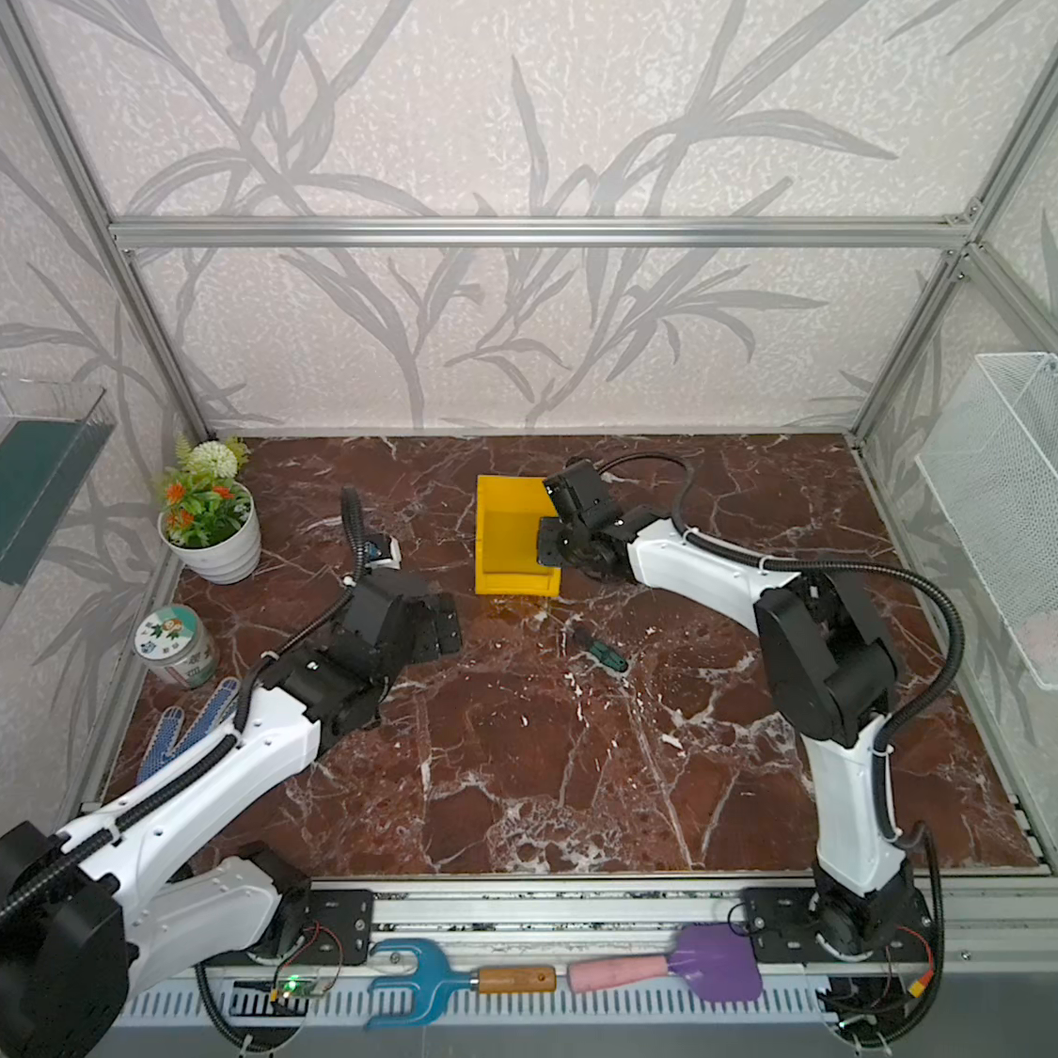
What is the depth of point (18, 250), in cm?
81.5
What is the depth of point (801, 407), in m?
1.25
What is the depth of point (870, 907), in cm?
63.4
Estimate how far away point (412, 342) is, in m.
1.13
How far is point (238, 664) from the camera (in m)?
0.96
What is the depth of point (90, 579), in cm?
95.5
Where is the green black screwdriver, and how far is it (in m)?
(610, 654), 0.943 m
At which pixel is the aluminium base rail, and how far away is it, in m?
(445, 941), 0.749 m
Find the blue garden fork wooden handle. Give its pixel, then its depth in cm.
(434, 983), 70.2 cm
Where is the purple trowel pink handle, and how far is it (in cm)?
(718, 962), 72.8 cm
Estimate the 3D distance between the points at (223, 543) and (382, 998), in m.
0.57
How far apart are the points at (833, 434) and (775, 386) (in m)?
0.15
